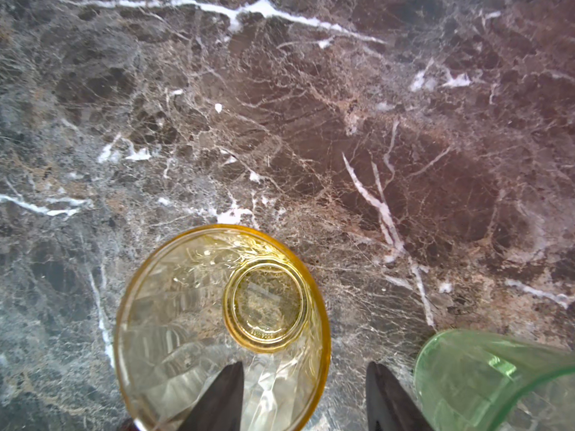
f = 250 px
You're looking through the wrist camera. How would you move to aim straight at the short green tumbler? Round it.
Answer: 0.08 metres right / 0.00 metres down
How far off is the short green tumbler from whoever took this picture? Round it.
Answer: 0.09 metres
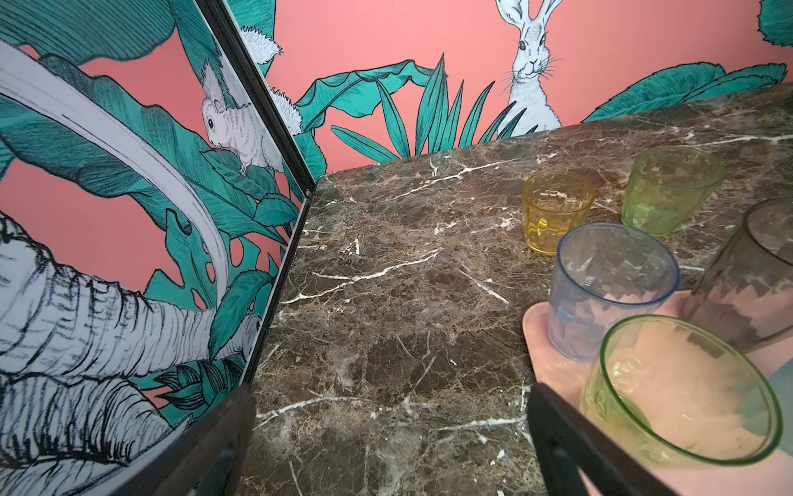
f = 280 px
How far off is the frosted blue tumbler from whoever took this picture? Round it.
Answer: 0.27 metres
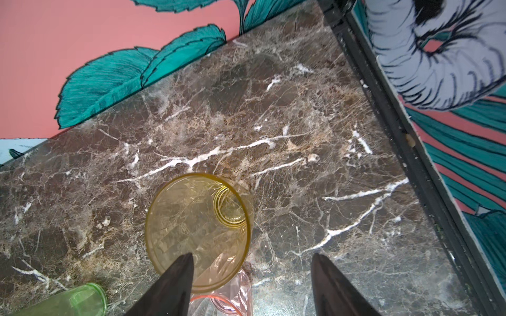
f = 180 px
How far off is the short green tumbler from whoever took this picture? Round it.
Answer: 0.26 metres
